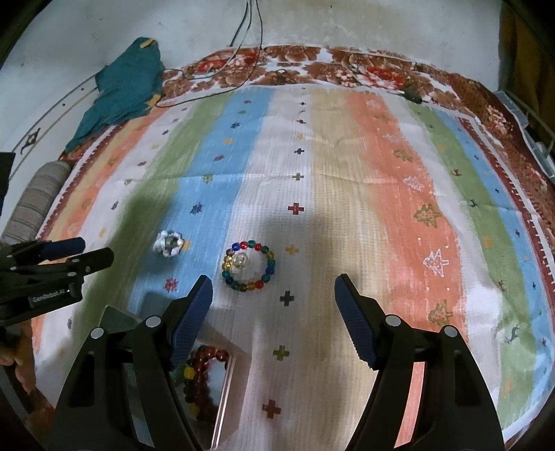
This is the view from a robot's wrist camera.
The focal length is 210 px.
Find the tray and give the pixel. (x=223, y=398)
